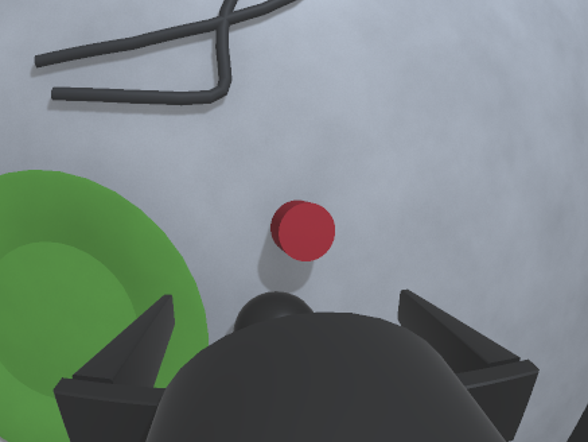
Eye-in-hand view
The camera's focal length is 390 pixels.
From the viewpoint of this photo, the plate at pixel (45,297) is 0.159 m away.
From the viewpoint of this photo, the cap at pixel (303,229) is 0.175 m away.
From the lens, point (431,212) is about 0.213 m away.
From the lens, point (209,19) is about 0.163 m away.
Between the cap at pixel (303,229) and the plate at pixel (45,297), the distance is 0.129 m.
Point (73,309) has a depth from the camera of 0.163 m.
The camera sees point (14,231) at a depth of 0.147 m.
